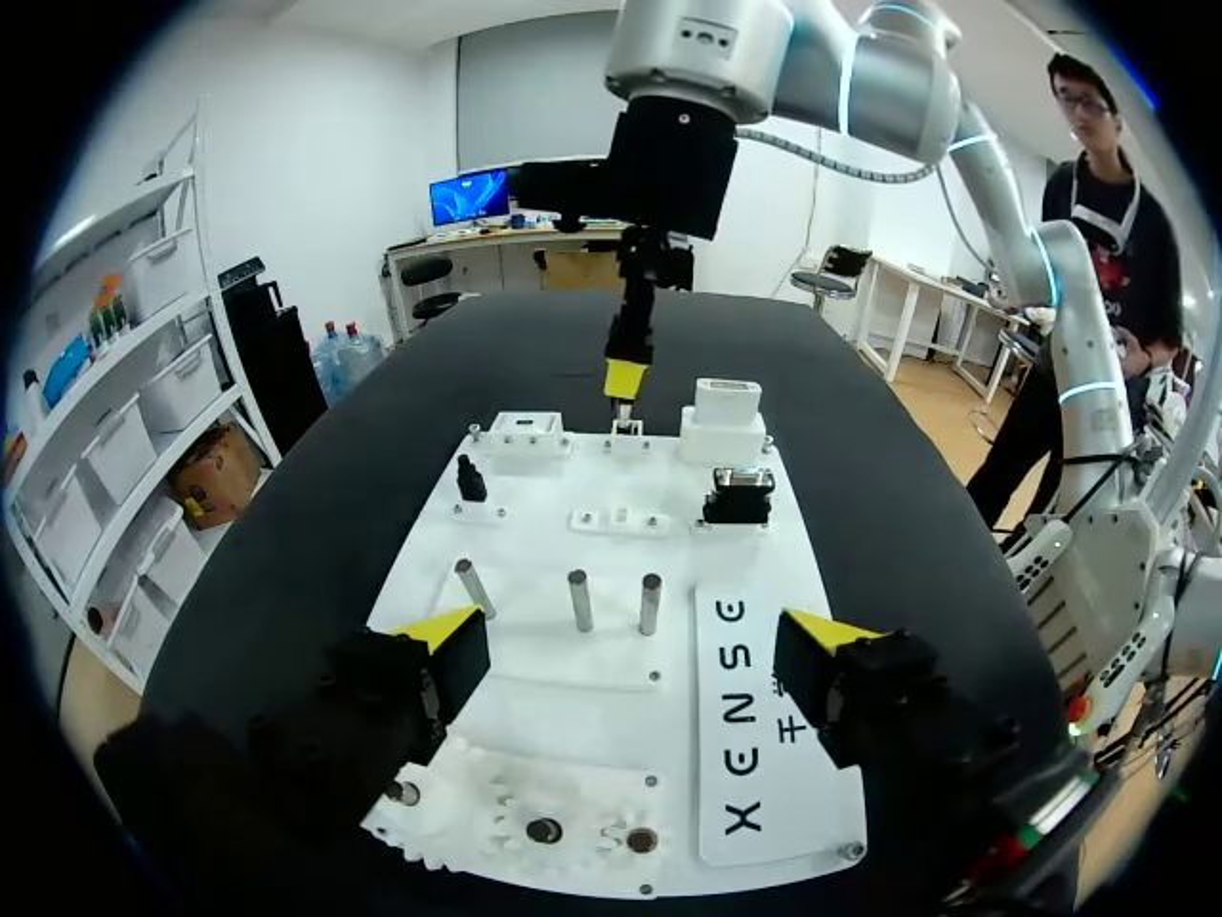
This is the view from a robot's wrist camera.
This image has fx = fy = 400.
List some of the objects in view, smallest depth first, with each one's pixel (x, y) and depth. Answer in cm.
- white assembly board: [631, 730], 14.6 cm
- metal peg: [652, 587], 15.6 cm
- metal peg: [577, 579], 15.9 cm
- metal peg: [464, 570], 16.2 cm
- black connector: [472, 488], 23.2 cm
- white plastic block: [728, 404], 26.8 cm
- white plastic block: [703, 444], 28.2 cm
- white desk: [888, 369], 229.0 cm
- computer monitor: [472, 195], 231.8 cm

